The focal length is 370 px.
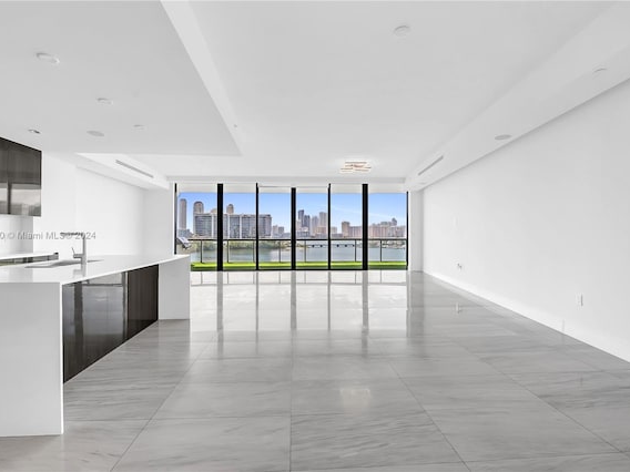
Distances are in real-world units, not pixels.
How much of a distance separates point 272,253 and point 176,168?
3956 millimetres

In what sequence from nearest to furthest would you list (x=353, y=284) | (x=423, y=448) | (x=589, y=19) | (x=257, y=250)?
(x=423, y=448) → (x=589, y=19) → (x=353, y=284) → (x=257, y=250)

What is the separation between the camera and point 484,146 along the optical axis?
5878 mm

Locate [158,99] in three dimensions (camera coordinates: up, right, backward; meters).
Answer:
(1.29, -1.48, -3.50)

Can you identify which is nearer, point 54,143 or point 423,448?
point 423,448

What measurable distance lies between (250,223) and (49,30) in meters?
9.53

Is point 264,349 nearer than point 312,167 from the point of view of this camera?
Yes

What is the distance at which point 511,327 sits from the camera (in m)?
4.68

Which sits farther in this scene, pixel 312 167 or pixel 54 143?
pixel 312 167

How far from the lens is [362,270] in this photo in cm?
1136

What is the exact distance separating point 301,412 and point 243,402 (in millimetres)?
427

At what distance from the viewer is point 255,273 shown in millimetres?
10751

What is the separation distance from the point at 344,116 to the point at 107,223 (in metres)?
6.56

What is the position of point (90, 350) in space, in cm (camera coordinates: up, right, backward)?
(-102, -199, -327)

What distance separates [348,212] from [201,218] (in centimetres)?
496

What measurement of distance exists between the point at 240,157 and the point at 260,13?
5.46 meters

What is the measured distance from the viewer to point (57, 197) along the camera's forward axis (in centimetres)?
633

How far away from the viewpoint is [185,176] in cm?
1049

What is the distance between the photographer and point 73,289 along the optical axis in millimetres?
2963

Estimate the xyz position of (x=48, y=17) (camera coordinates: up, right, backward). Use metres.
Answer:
(1.30, -1.59, -2.20)

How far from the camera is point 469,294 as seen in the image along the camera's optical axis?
23.6ft

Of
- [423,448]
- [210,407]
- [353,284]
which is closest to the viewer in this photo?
[423,448]

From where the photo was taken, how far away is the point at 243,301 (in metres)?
6.33
